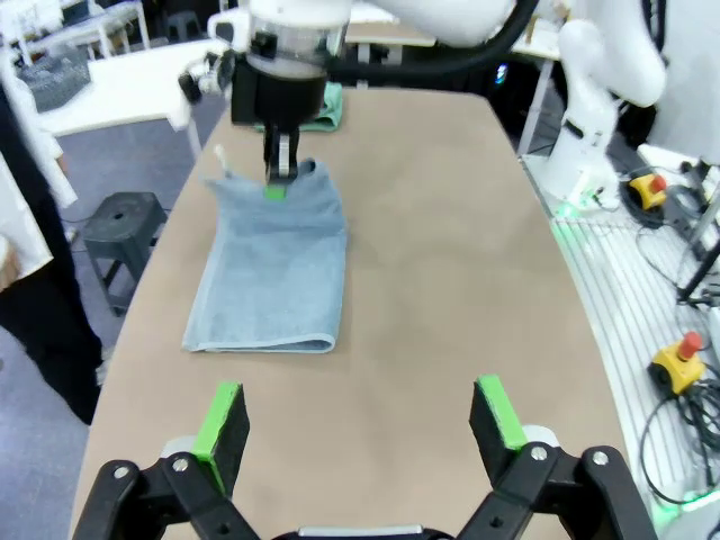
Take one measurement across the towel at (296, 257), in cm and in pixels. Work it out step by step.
Actual span ≈ 18.5 cm
Edge pixels: (210, 253), (344, 260)
Apparent span = sqrt((344 - 210)^2 + (260 - 253)^2) = 134 px
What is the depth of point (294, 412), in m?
0.398
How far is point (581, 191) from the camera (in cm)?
80.4
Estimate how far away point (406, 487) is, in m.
0.350
